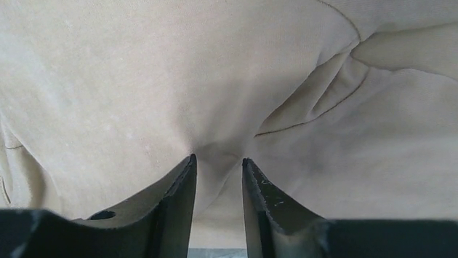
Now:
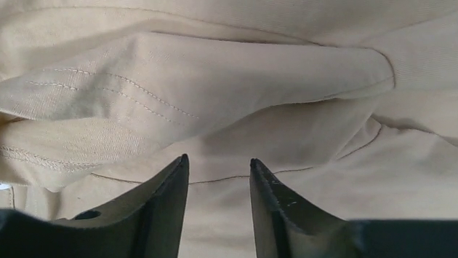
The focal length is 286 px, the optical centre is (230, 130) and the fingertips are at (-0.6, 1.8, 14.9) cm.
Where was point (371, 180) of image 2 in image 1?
[368, 138]
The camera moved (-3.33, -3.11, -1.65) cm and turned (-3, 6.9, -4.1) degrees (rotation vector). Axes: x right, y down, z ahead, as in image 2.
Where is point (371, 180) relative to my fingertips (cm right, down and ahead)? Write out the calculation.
Same point in image 1: (368, 138)
Lens distortion: small
Corrected for the turn = (368, 138) rotated by (3, -6.9, 4.1) degrees = (327, 131)
Shift in y = 131 - 180 = -49 px
Pixels from centre = 131 - 130 = 1 px
Depth = (focal length * move down - pixels from centre * move ahead) / shift = (286 * (-3.11) - 1 * (-1.65)) / (-49) = (-889.46 - (-1.65)) / (-49) = -887.81 / (-49) = 18.1 cm
Right of the camera = (x - centre x) * depth / focal length = (371 - 230) * 18.1 / 286 = 8.9 cm
Down from the camera = (y - centre y) * depth / focal length = (180 - 130) * 18.1 / 286 = 3.2 cm
Offset = (right, down, depth) - fingertips = (8.9, 3.2, 18.1) - (-0.6, 1.8, 14.9) = (9.5, 1.4, 3.2) cm
Is that point where the fingertips would close? no
